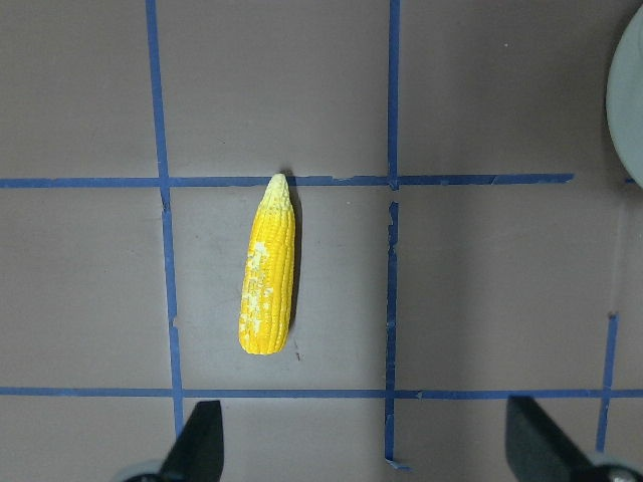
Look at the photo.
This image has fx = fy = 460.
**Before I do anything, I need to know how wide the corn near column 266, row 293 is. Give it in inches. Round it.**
About 2 in.

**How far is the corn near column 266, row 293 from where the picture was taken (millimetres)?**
About 468 mm.

